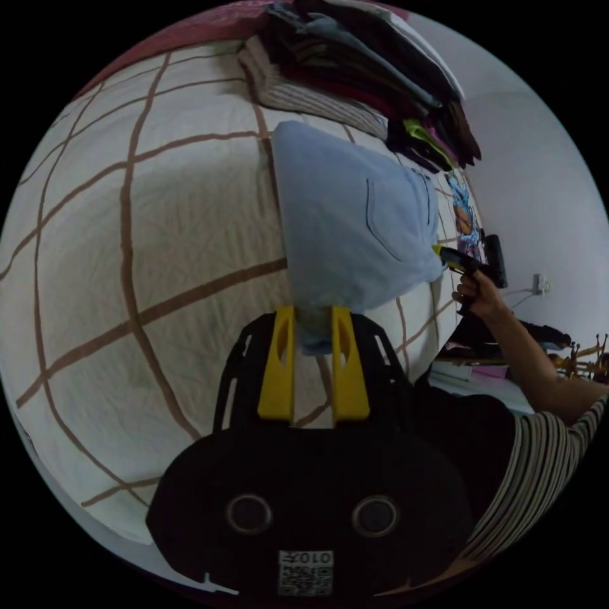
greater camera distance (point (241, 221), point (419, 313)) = point (419, 313)
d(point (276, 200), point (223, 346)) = 18.8 cm
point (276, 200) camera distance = 19.8 cm
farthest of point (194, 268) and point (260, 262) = point (260, 262)
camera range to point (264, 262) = 20.1 cm
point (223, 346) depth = 18.2 cm
